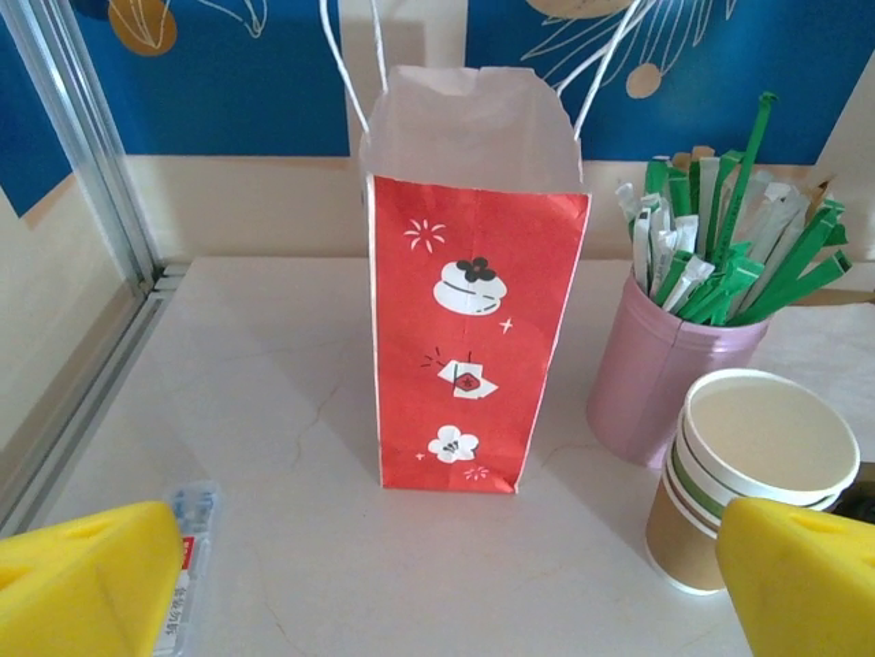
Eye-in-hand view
Prompt: If the hand keeps moving straight where it points, how far until the fingertips are level with the cup at (658, 352) in mm?
Response: About 268mm.

Prompt: In which direction and by how much should the end effector translate sideways to align with the cup at (658, 352) in mm?
Response: I'd say 153mm to the right.

